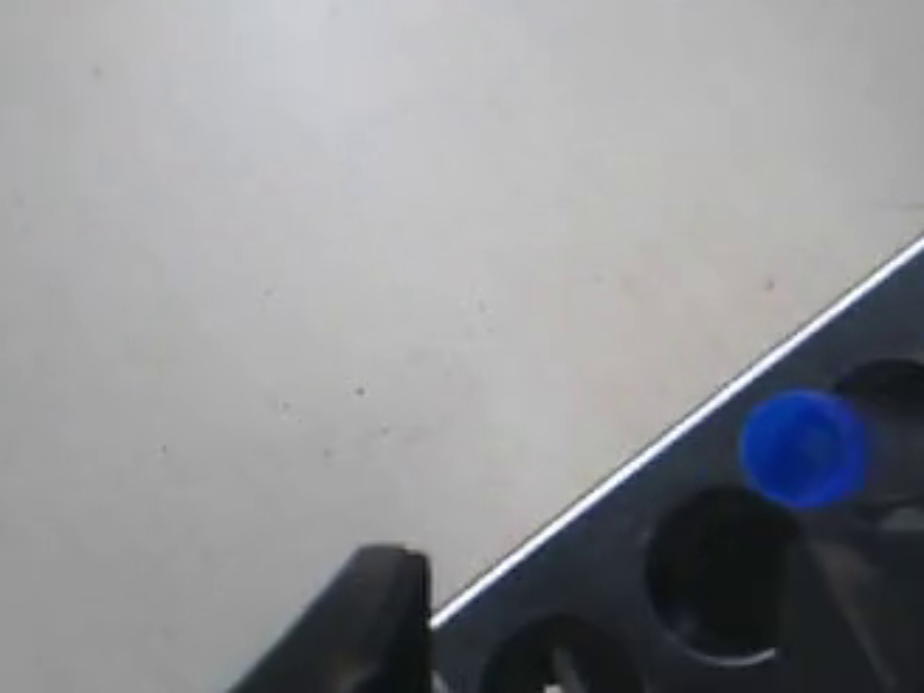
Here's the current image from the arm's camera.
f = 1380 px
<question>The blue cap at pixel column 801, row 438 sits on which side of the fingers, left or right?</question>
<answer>right</answer>
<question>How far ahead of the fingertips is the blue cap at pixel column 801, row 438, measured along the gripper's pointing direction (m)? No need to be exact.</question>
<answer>0.02</answer>
